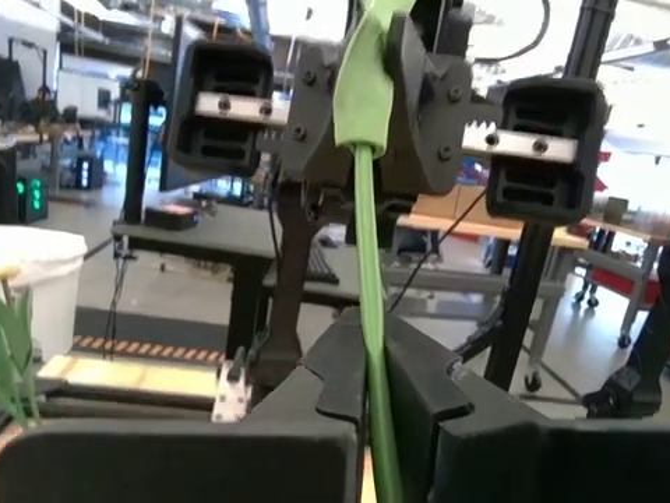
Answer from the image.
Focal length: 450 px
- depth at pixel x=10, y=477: 3 cm
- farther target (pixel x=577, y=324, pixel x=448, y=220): pixel x=577, y=324
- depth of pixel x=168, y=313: 319 cm
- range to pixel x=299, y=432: 3 cm
